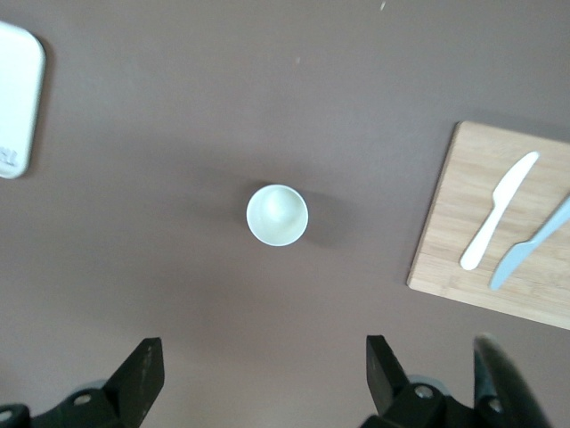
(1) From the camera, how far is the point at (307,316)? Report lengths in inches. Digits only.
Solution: 20.8
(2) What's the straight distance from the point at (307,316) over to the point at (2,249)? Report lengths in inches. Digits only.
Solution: 20.4
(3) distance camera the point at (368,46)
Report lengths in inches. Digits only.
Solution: 17.7
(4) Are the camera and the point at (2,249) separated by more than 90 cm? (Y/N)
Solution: N
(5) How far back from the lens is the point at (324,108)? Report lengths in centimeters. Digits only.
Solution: 46.9
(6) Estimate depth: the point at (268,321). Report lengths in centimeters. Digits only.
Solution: 53.7
